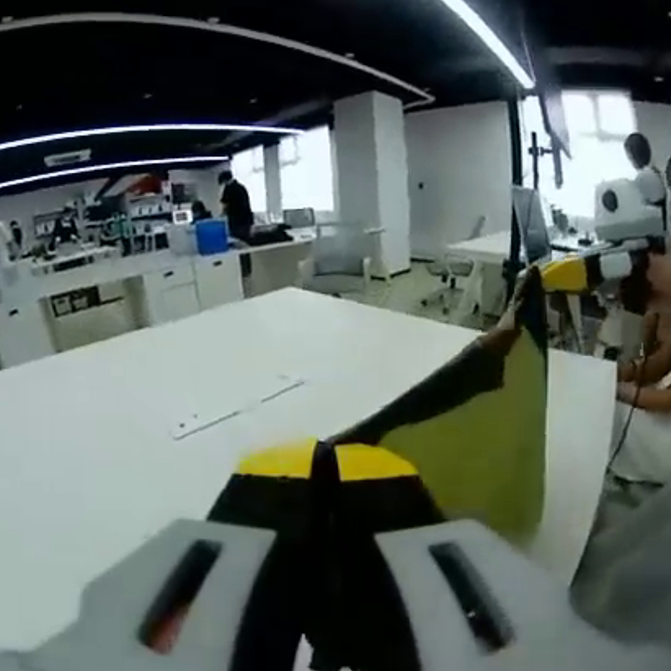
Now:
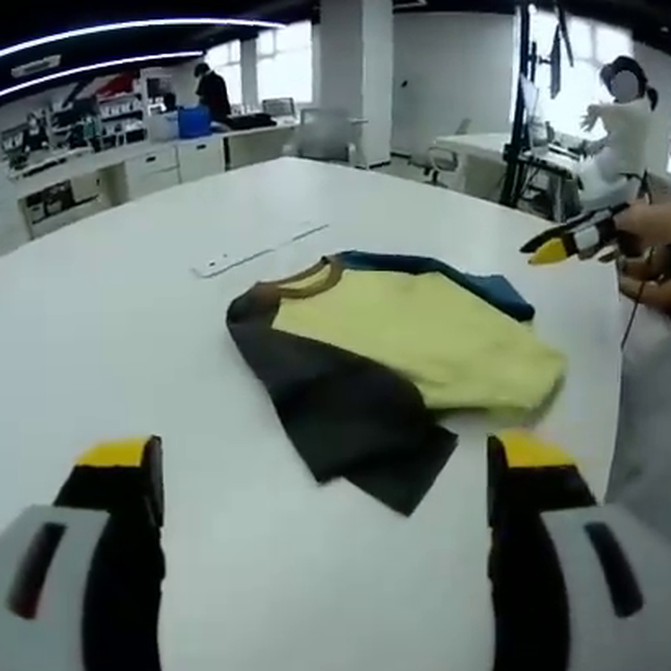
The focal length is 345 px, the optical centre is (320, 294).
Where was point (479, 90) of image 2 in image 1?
[492, 184]
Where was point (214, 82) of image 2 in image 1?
[237, 191]
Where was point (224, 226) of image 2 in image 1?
[206, 378]
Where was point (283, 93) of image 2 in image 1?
[302, 204]
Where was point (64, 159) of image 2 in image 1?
[91, 257]
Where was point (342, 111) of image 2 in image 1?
[358, 223]
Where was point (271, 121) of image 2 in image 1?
[288, 236]
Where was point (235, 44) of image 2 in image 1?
[259, 150]
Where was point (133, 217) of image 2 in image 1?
[130, 352]
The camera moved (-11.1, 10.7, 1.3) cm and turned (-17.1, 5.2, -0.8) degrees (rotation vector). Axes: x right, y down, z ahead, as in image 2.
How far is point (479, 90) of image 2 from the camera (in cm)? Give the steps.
Same point in image 1: (492, 184)
Lens distortion: too large to triangulate
Estimated depth ≈ 392.4 cm
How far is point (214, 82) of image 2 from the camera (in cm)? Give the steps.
Same point in image 1: (237, 191)
Lens distortion: too large to triangulate
Estimated depth ≈ 375.9 cm
